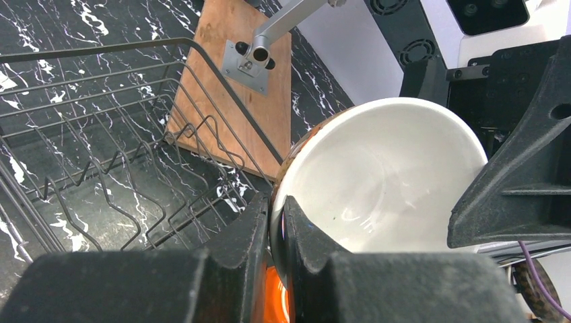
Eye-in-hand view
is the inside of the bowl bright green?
No, the inside of the bowl is white.
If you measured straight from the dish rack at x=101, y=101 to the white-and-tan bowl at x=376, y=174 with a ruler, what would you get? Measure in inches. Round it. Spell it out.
Fifteen inches.
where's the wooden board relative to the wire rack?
The wooden board is next to the wire rack, partly behind its rim.
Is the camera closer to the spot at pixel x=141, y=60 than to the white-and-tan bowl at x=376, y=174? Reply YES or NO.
NO.
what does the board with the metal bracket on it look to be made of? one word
Wood
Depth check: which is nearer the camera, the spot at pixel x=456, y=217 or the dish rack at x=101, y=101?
The spot at pixel x=456, y=217.
